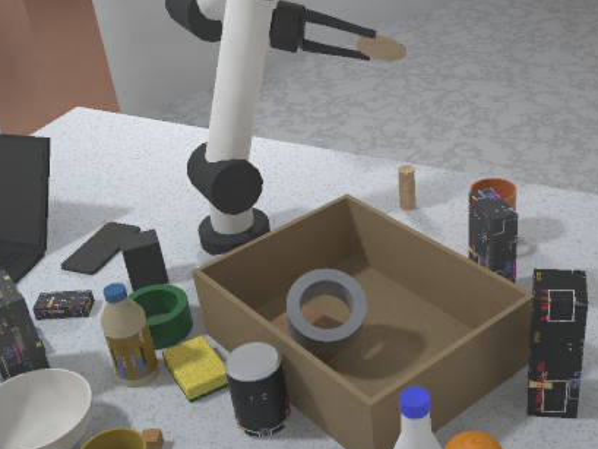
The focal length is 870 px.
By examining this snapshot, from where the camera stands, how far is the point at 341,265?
4.804ft

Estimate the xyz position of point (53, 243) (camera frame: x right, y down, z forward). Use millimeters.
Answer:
(-448, 36, 1634)

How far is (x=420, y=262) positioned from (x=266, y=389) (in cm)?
35.1

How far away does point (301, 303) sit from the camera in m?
1.246

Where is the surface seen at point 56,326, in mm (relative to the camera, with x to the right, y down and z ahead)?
(-386, 165, 1416)

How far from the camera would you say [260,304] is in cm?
139.3

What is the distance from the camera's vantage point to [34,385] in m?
1.231

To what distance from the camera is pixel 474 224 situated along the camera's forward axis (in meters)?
1.287

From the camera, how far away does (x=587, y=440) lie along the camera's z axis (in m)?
1.074

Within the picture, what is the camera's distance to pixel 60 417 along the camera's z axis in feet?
4.016

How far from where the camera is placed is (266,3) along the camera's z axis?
4.493 ft

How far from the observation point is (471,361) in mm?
1110

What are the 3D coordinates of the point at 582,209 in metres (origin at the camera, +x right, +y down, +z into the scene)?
(0.511, -0.027, 1.530)
